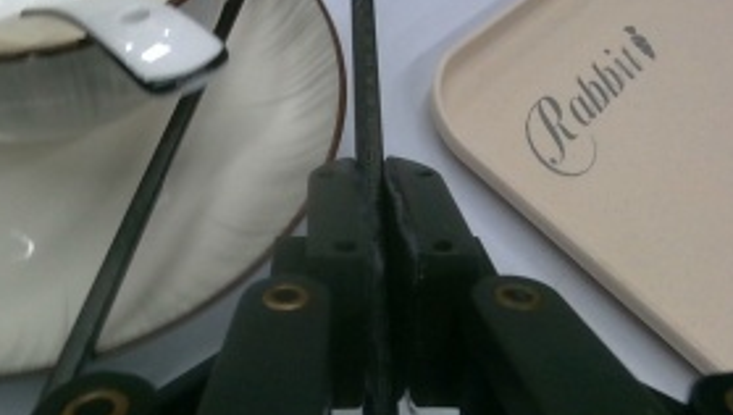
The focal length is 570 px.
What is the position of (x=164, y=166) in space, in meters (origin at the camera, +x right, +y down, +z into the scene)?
(-0.062, -0.012, 0.169)

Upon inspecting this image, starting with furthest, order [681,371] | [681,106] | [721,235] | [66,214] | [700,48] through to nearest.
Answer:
[700,48], [681,106], [721,235], [681,371], [66,214]

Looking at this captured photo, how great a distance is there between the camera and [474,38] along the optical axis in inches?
8.88

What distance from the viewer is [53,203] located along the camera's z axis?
0.525 ft

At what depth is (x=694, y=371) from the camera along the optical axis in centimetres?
19.7

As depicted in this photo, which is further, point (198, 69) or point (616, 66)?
point (616, 66)

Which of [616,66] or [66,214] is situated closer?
[66,214]

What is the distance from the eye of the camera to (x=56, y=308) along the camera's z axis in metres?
0.144

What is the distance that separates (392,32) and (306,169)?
0.095 m

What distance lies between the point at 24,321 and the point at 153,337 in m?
0.039

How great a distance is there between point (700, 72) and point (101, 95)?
10.14 inches

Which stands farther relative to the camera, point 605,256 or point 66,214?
point 605,256

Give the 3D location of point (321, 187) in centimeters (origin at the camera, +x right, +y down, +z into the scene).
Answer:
(-0.8, -0.3, 9.8)

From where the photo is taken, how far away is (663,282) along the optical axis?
20.8 centimetres

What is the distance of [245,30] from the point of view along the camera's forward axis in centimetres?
19.6

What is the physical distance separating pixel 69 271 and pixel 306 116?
8.3 centimetres

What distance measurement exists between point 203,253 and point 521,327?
0.363 ft

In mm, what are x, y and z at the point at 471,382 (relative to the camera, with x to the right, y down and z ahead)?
(13, 22, 76)

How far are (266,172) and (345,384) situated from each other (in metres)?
0.106

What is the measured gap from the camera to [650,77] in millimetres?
257

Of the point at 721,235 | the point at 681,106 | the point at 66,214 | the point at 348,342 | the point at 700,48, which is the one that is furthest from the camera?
the point at 700,48

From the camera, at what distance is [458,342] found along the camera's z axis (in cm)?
7.9

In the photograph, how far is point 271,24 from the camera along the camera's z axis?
0.194 m
